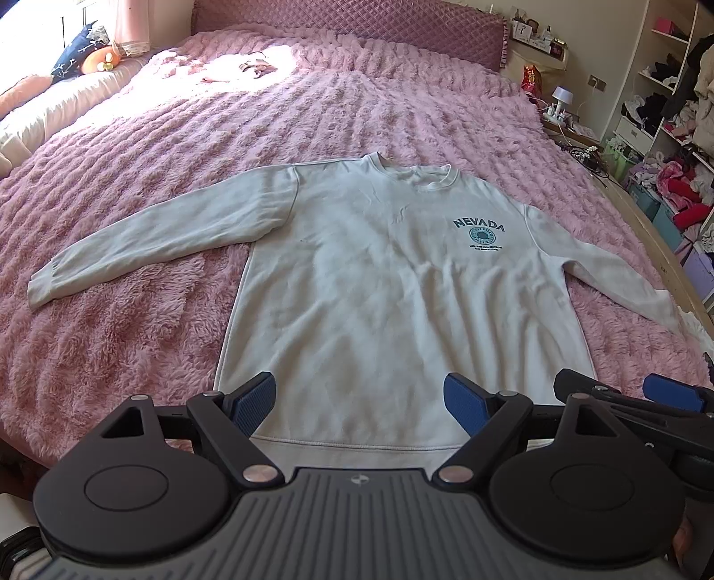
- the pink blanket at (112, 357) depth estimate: 0.309 m
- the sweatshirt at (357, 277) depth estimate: 0.431 m
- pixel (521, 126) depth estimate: 1.105 m
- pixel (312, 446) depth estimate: 0.293 m
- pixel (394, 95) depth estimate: 1.162 m
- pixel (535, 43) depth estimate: 1.462 m
